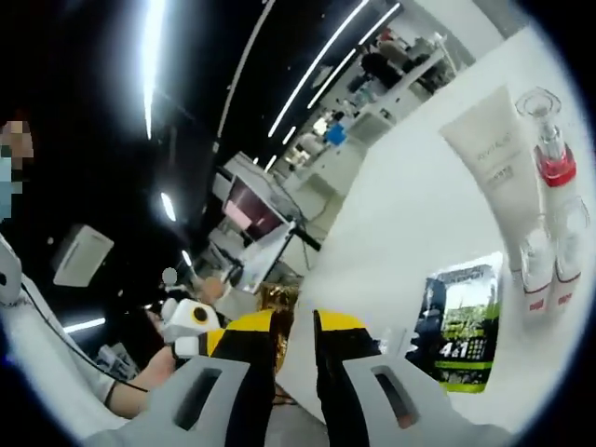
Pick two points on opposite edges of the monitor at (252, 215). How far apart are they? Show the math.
Physical size ~ 21.4 cm
Opposite edges: (229, 193), (269, 231)
Apparent size = sqrt((269 - 229)**2 + (231 - 193)**2) = 55 px
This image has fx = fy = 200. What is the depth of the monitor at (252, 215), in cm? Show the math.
Distance = focal length * physical size / apparent size = 200 * 21.4 / 55 = 77.8 cm
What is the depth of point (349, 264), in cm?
45.7
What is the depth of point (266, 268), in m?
0.561
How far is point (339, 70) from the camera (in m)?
3.692
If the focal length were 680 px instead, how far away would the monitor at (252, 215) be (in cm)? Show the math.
Distance = focal length * physical size / apparent size = 680 * 21.4 / 55 = 264.6 cm
